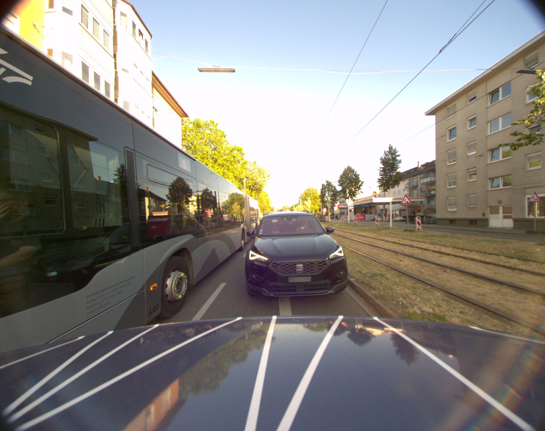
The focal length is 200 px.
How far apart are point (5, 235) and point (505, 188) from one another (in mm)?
27908

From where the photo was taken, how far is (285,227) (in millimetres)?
4564

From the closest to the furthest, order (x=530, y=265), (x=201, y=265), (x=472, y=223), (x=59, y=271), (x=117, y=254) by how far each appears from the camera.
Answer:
(x=59, y=271) → (x=117, y=254) → (x=201, y=265) → (x=530, y=265) → (x=472, y=223)

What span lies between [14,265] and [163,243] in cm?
174

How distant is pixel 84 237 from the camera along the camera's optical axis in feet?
6.04

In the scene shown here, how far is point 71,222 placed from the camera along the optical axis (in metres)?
1.71

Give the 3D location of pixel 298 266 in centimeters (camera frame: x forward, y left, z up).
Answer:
(296, -39, -78)

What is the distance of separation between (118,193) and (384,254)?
8.46m

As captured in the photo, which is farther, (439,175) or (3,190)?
(439,175)

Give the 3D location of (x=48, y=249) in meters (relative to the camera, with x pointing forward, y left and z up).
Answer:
(1.45, 1.63, -0.25)

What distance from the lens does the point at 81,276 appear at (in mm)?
1684

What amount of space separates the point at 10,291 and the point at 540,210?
1106 inches

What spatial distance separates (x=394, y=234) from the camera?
1453 cm

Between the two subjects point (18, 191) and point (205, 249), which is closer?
point (18, 191)

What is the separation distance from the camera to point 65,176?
1.67m

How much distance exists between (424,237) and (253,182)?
40076 millimetres

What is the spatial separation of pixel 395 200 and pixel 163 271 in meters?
49.7

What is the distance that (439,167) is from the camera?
24010mm

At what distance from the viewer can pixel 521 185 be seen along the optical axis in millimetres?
16074

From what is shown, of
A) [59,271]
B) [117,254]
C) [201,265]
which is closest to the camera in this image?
[59,271]

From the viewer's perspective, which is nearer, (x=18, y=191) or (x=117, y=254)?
(x=18, y=191)

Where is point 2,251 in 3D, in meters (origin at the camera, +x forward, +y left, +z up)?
(1.50, 2.03, -0.28)

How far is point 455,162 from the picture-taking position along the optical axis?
2208 centimetres
